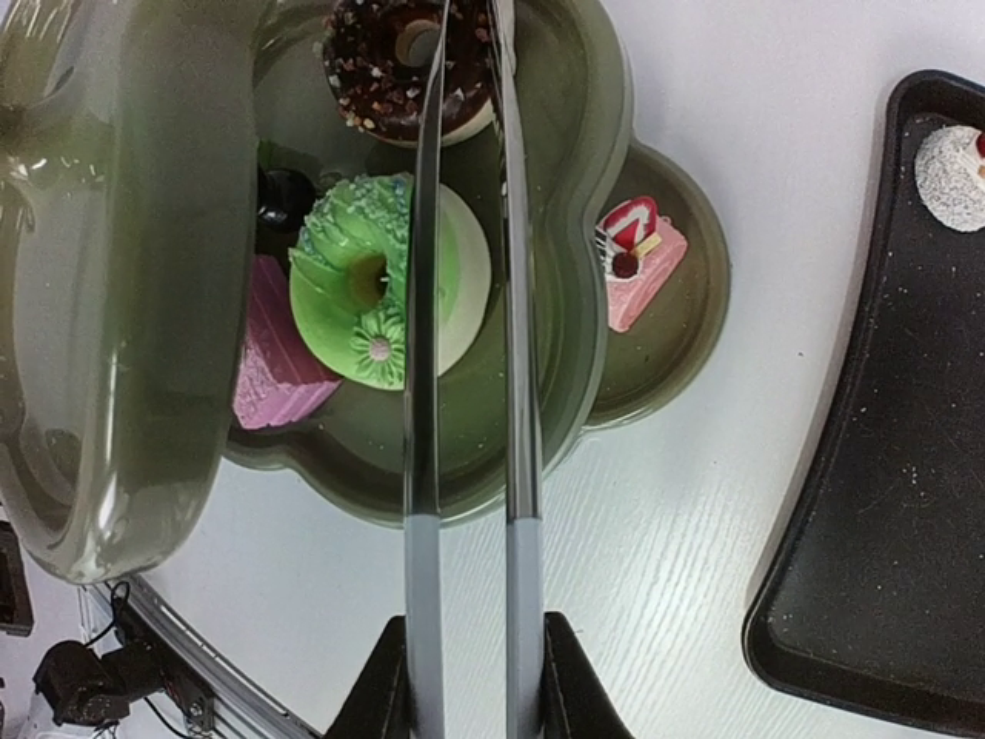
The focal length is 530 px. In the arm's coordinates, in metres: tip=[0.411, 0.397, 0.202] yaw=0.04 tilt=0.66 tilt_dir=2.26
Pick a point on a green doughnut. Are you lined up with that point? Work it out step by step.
Green doughnut: at (362, 260)
Where the gripper would land if lowered straight down: (478, 640)
Offset right in the picture ≈ -0.054 m
Offset up in the picture ≈ 0.087 m
Picture right, in the arm's axes = (cos(yaw), sin(yaw)) = (cos(0.04), sin(0.04)) = (0.999, 0.040)
Picture up, in the arm's axes = (-sin(yaw), cos(yaw)) = (-0.040, 0.999)
Move = offset right · picture right + offset up · picture up = -0.054 · (0.999, 0.040) + 0.087 · (-0.040, 0.999) = (-0.057, 0.085) m
New position = tip + move = (0.411, 0.397) + (-0.057, 0.085) = (0.354, 0.482) m
Distance to move = √((-0.057)² + 0.085²) = 0.102 m
Lined up (within 0.02 m)? 0.102 ≥ 0.02, so no
